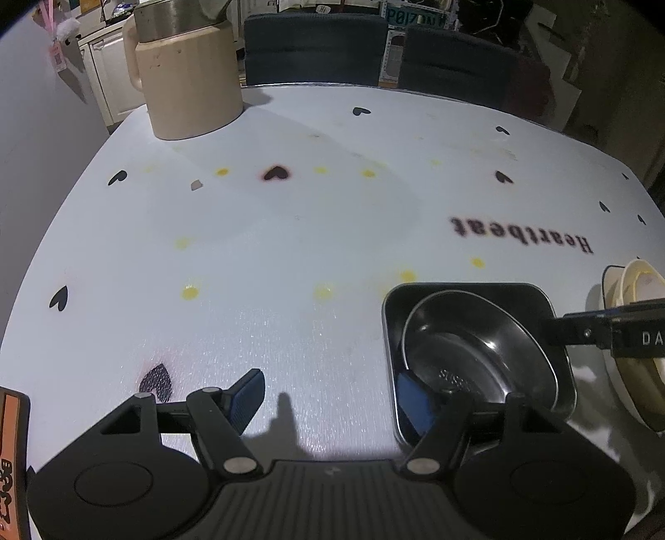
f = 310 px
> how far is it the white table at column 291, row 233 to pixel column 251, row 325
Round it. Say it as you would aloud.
Nine centimetres.
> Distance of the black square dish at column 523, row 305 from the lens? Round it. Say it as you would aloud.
Twenty centimetres.
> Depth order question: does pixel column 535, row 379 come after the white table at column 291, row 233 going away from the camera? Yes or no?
No.
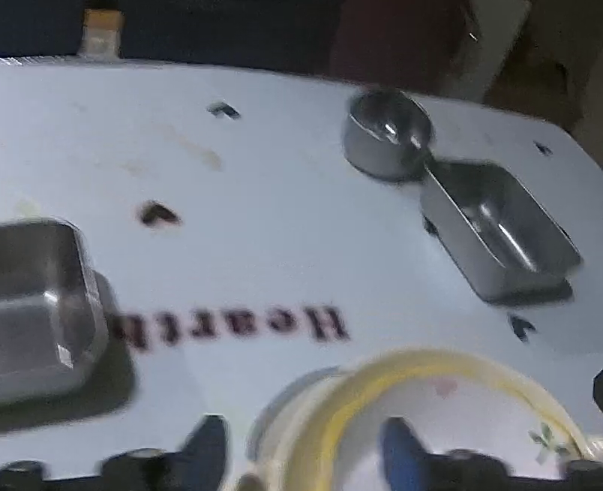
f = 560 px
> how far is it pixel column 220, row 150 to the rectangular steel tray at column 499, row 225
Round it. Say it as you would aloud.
Twenty-six centimetres.
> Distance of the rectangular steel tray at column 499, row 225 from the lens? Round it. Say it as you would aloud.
Forty-nine centimetres.
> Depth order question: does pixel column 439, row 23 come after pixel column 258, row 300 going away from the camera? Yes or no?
Yes.
